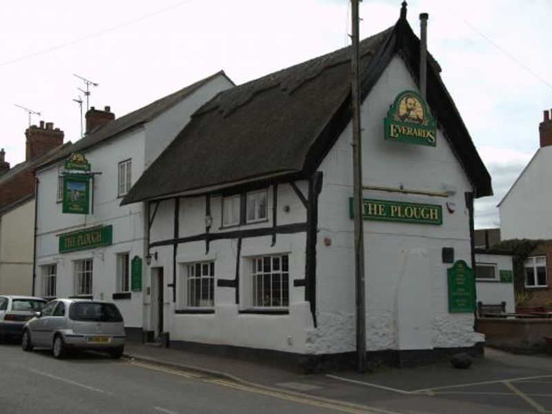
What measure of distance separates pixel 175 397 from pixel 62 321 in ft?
22.8

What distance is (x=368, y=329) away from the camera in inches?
640

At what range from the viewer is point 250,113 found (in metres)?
19.7

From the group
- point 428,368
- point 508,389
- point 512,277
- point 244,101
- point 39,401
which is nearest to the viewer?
point 39,401

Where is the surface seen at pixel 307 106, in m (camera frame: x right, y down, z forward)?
(0.79, -2.54, 17.23)

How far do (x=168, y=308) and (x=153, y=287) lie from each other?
1.34 meters

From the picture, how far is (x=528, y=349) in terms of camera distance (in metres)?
19.7

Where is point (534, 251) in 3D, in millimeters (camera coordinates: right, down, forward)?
(14301, 2463, 37719)

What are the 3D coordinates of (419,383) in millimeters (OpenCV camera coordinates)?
(2977, 3648, 14102)

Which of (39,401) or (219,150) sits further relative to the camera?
(219,150)

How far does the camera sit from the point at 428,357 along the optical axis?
17.1m

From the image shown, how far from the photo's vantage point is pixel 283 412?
10.3 metres

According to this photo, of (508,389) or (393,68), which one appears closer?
(508,389)

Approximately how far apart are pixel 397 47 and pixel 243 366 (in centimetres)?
901

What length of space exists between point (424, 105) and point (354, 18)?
3.28 m

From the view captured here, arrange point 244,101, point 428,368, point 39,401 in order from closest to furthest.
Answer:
point 39,401 → point 428,368 → point 244,101

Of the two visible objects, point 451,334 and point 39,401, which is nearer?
point 39,401

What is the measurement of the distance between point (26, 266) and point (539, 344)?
25.3 metres

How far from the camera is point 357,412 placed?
1064 centimetres

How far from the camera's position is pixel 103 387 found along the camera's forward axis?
12.2 m

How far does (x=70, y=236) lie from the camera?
2645 cm

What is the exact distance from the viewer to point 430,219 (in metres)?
17.9

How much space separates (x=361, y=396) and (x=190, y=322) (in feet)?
26.0
